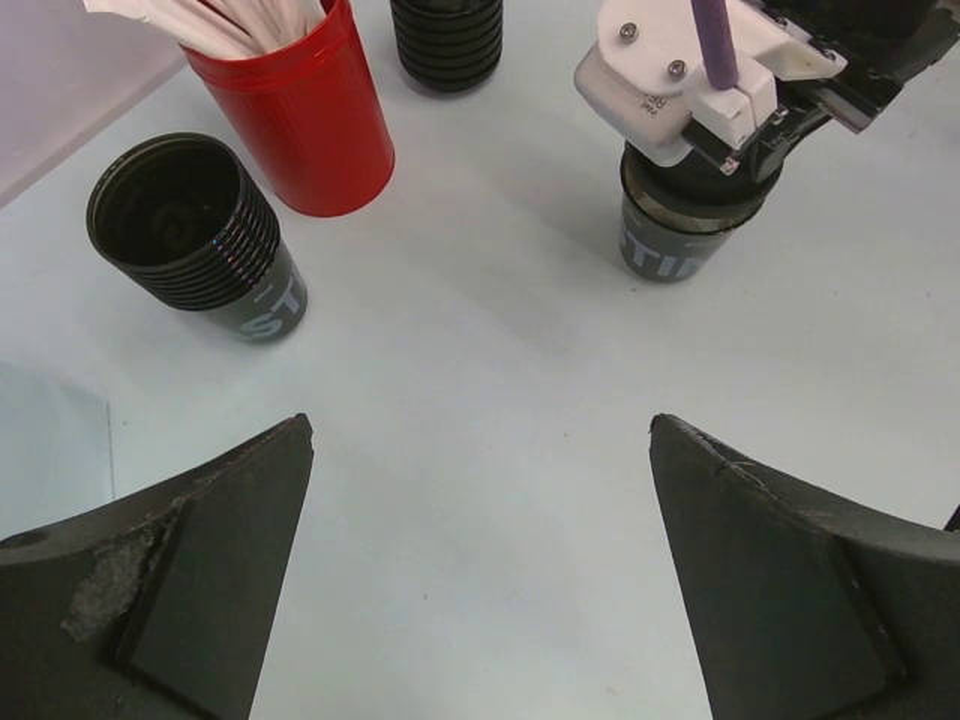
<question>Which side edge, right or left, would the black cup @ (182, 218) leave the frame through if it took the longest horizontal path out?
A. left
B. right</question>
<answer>B. right</answer>
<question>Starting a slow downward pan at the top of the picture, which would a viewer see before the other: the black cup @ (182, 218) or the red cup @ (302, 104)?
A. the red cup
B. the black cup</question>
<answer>A. the red cup</answer>
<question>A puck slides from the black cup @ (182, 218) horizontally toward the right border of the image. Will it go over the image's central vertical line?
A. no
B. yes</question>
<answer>B. yes</answer>
